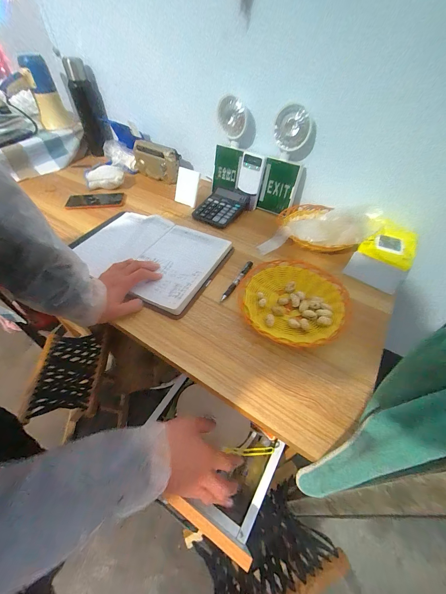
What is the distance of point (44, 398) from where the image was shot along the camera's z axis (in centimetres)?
79.0

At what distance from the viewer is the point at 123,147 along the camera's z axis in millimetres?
917

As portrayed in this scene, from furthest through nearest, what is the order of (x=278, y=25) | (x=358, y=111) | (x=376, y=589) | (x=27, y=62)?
(x=27, y=62), (x=376, y=589), (x=358, y=111), (x=278, y=25)

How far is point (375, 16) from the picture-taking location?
28.5cm

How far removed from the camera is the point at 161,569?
785mm

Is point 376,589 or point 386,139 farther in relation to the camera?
point 376,589

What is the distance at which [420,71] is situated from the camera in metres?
0.389

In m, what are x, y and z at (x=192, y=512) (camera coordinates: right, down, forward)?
(-0.045, 0.318, 0.362)

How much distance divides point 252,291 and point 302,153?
1.369 ft

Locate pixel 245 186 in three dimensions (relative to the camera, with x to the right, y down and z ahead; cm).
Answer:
(6.5, -32.6, 72.2)

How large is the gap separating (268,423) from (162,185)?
80.0cm

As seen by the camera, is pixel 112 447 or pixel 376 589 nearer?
pixel 112 447

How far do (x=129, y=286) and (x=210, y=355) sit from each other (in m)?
0.203

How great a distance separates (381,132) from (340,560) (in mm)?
959

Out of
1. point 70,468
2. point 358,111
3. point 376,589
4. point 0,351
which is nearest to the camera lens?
point 70,468

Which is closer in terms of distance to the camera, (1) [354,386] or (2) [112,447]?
(2) [112,447]

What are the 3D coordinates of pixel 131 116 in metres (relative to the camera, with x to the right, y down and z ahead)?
(-0.351, -0.692, 0.940)

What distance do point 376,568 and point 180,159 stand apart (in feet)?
4.810

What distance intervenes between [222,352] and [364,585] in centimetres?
95.8

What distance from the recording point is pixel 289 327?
447 mm

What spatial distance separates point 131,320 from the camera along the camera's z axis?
473 mm

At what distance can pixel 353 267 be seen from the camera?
0.547 meters

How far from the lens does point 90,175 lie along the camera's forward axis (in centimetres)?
78.9
